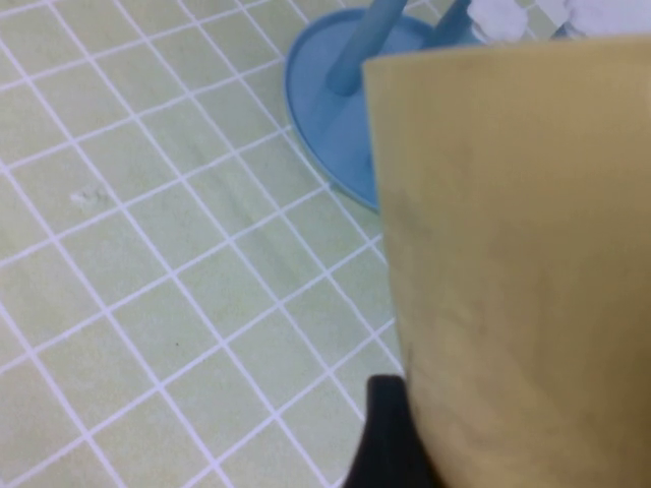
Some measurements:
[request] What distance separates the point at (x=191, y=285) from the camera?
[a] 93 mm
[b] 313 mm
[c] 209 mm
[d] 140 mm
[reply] b
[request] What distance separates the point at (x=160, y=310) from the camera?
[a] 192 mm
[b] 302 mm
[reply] b
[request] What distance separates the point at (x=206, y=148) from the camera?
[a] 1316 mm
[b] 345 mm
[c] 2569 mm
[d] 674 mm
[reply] b
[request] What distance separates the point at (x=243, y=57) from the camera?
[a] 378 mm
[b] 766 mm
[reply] a
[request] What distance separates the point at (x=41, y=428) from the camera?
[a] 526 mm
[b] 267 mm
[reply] b
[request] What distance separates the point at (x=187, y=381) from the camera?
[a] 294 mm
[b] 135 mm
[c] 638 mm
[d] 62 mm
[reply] a
